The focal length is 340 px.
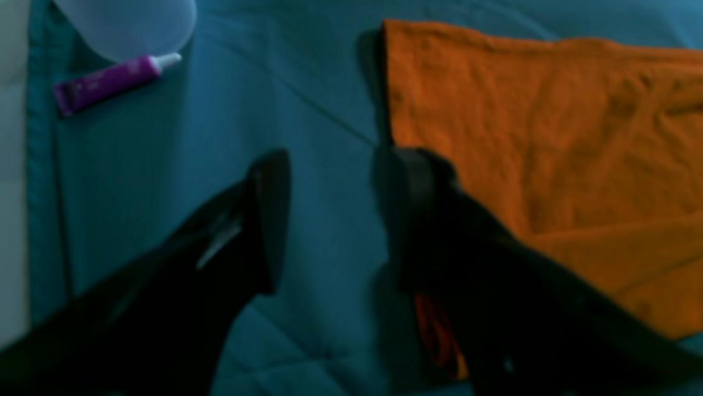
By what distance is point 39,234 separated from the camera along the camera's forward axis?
0.21 m

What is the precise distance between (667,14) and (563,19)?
99 mm

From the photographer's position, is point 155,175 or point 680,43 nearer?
point 155,175

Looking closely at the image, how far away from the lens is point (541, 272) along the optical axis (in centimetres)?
6.3

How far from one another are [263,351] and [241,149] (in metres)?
0.14

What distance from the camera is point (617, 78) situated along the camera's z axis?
0.27 m

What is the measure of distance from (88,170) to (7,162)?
0.169ft

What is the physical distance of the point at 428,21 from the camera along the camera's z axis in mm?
271

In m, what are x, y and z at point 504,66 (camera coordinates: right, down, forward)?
(0.121, -0.104, 0.268)

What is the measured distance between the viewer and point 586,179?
25.1 cm

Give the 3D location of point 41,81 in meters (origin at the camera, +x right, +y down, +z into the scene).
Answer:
(-0.217, -0.081, 0.233)

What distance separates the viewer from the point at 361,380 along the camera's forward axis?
0.21 metres

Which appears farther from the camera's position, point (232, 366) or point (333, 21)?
point (333, 21)

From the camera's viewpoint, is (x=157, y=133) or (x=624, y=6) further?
(x=624, y=6)

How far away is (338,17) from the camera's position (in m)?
0.27

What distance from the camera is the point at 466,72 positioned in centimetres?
26.4

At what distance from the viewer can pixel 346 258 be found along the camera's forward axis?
0.23 metres

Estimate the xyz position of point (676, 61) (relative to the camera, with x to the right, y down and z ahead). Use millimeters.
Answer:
(272, -115, 280)

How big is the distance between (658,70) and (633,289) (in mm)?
183

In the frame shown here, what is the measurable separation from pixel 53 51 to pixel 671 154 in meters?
0.47

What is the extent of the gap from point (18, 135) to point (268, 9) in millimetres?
197
